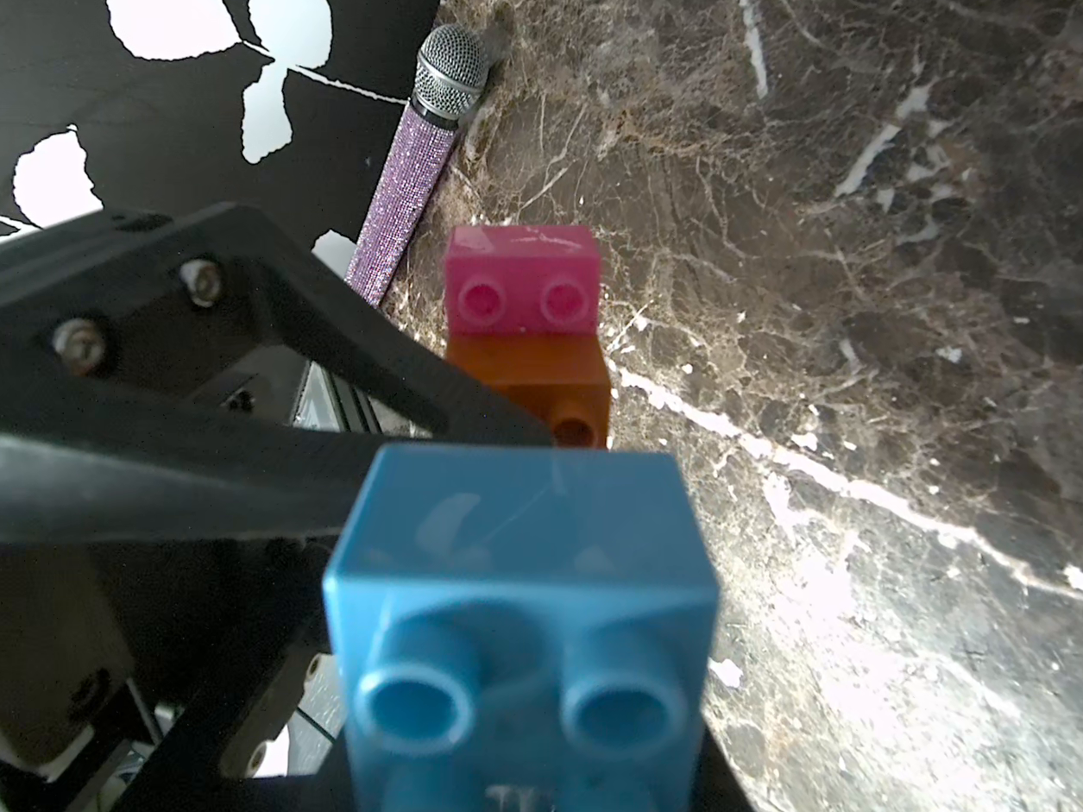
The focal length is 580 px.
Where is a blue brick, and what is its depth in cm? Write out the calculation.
Location: (519, 569)
Endpoints: (331, 638), (713, 638)
Size in pixels = 713 - 331 = 382 px
True size ~ 3.2 cm
Distance = focal length * true size / size in pixels = 580 * 3.2 / 382 = 4.9 cm
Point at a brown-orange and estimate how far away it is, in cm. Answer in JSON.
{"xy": [538, 372], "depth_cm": 10.7}
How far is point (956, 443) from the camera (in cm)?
17.0
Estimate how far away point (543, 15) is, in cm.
37.3
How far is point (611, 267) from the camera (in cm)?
29.4
